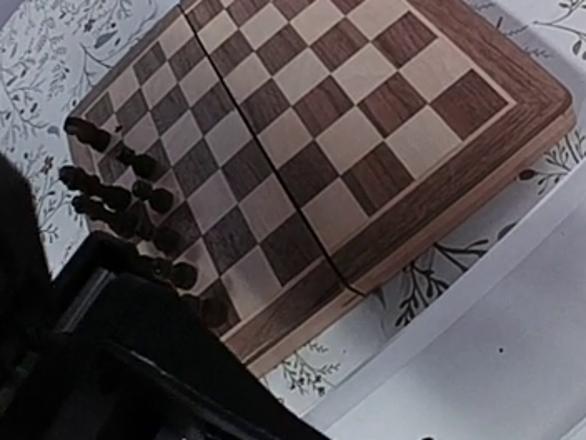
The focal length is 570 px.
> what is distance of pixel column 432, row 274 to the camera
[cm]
27.8 cm
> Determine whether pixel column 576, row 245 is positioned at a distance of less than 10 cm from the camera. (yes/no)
No
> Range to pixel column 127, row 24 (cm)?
51.4 cm
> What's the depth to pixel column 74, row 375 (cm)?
12.6 cm
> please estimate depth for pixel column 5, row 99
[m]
0.608 m
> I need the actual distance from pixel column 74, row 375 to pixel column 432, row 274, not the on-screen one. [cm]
19.5 cm
